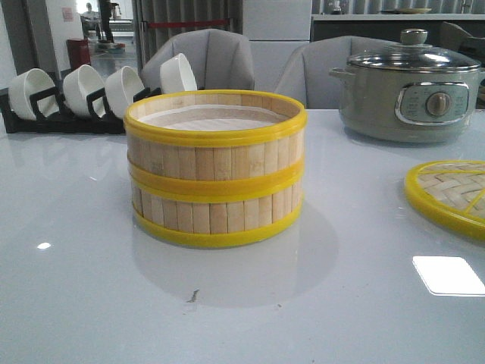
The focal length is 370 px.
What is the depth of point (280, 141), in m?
0.384
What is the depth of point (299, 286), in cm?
35.1
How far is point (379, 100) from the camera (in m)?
0.665
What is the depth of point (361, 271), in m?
0.369
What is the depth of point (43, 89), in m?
0.838
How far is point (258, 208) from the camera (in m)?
0.397
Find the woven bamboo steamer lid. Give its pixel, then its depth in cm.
(452, 193), 45.7 cm
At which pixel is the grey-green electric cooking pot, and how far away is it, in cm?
(386, 106), 65.9 cm
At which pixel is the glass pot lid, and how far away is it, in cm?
(413, 52), 69.9 cm
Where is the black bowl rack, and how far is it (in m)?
(49, 116), 0.845 m
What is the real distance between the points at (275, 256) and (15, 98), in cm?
65.8
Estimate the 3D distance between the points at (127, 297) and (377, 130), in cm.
52.8
